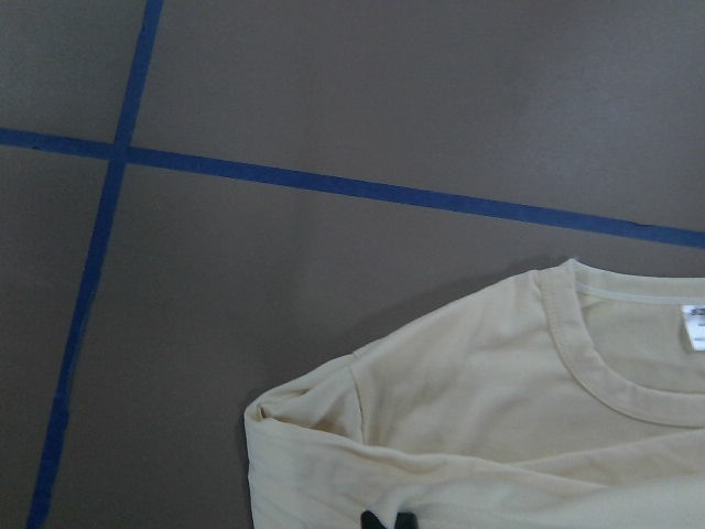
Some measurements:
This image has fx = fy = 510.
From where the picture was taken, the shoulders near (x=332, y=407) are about 10.4 inches away.
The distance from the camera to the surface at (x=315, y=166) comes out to 11.7 inches.
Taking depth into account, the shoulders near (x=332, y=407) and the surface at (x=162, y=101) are 7.9 inches apart.
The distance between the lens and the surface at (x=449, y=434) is 10.7 inches.
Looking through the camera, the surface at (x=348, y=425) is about 10.4 inches away.
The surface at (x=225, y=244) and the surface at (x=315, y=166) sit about 2.7 inches from each other.
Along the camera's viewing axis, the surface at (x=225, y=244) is 11.4 inches out.
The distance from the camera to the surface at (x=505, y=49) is 12.4 inches.
